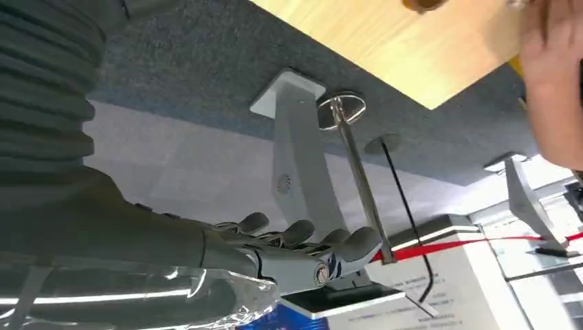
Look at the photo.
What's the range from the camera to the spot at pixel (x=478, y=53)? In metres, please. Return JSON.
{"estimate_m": 0.44}
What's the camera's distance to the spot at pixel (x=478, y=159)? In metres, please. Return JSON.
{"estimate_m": 2.91}
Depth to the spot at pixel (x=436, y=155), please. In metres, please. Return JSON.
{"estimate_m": 2.63}
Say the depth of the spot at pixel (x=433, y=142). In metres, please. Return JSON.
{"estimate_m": 2.39}
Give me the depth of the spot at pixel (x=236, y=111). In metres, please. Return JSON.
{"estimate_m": 1.56}
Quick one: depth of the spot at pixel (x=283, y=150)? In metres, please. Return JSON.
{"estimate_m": 1.33}
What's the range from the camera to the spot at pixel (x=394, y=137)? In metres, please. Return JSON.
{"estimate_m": 2.18}
